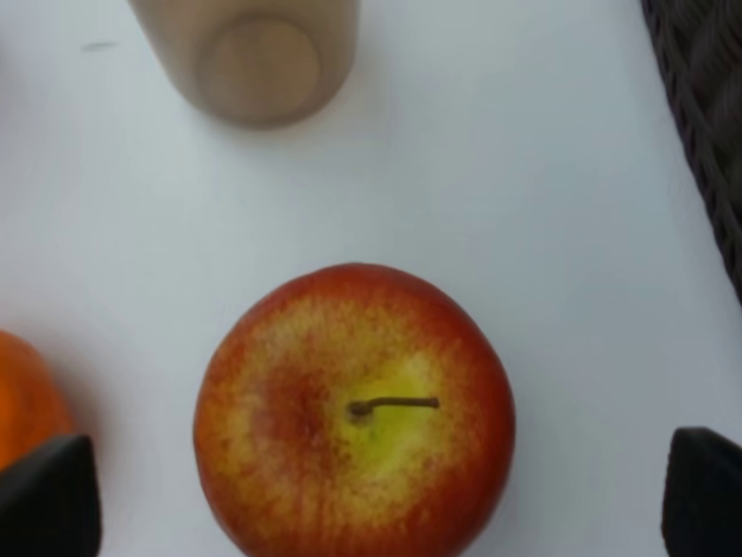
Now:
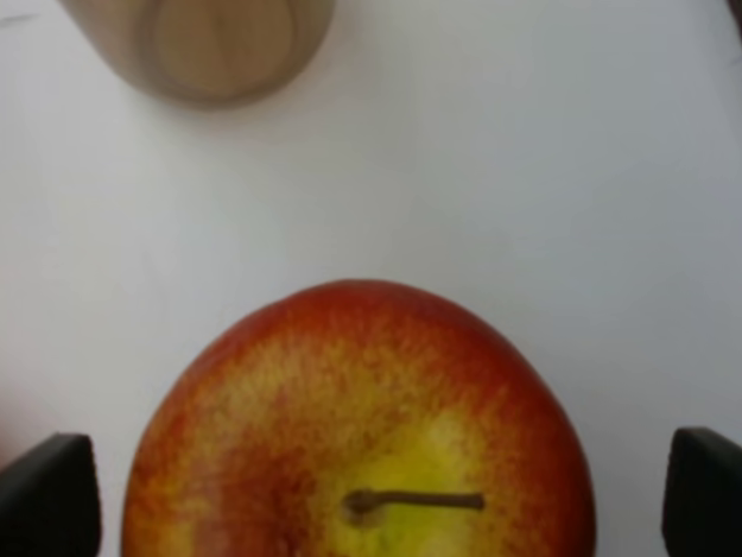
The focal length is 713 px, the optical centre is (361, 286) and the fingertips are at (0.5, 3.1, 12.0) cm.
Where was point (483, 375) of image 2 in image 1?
[446, 332]
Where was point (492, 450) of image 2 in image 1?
[447, 379]
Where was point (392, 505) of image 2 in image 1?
[380, 407]
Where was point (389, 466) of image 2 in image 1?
[379, 386]
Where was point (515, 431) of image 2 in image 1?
[464, 368]
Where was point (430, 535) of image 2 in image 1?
[403, 428]
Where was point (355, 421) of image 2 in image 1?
[358, 355]
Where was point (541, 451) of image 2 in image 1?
[481, 382]
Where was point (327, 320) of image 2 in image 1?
[343, 288]
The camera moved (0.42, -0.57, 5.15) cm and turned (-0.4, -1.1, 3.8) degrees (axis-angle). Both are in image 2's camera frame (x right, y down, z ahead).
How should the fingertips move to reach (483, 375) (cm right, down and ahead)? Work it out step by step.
Match in image 1: (446, 332)
Lens distortion: small
With the camera's turn undone = (446, 332) rotated by (0.4, 1.1, -3.8) degrees = (463, 321)
Shift in y = 321 − 375 = -54 px
Pixels from centre = 321 − 286 = 35 px
Depth = (focal length × move down − pixels from centre × move ahead) ÷ shift = (713 × (-0.57) − 35 × 5.15) ÷ (-54) = (-406.41 − 180.25) ÷ (-54) = -586.66 ÷ (-54) = 10.9 cm
Right of the camera = (x − centre x) × depth ÷ focal length = (483 − 361) × 10.9 ÷ 713 = 1.9 cm
Down from the camera = (y − centre y) × depth ÷ focal length = (375 − 286) × 10.9 ÷ 713 = 1.4 cm
From the fingertips = (right, down, depth) − fingertips = (1.9, 1.4, 10.9) − (0.5, 3.1, 12.0) = (1.4, -1.7, -1.1) cm
Between the fingers? no
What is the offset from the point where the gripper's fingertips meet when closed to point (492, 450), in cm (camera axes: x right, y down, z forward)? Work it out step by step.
Match in image 1: (447, 379)
Lens distortion: small
With the camera's turn undone = (447, 379) rotated by (0.4, 1.1, -3.8) degrees = (467, 368)
Shift in y = 368 − 450 = -82 px
Pixels from centre = 368 − 286 = 82 px
Depth = (focal length × move down − pixels from centre × move ahead) ÷ shift = (713 × (-0.57) − 82 × 5.15) ÷ (-82) = (-406.41 − 422.3) ÷ (-82) = -828.71 ÷ (-82) = 10.1 cm
Right of the camera = (x − centre x) × depth ÷ focal length = (492 − 361) × 10.1 ÷ 713 = 1.9 cm
Down from the camera = (y − centre y) × depth ÷ focal length = (450 − 286) × 10.1 ÷ 713 = 2.3 cm
From the fingertips = (right, down, depth) − fingertips = (1.9, 2.3, 10.1) − (0.5, 3.1, 12.0) = (1.4, -0.8, -1.9) cm
Between the fingers? maybe
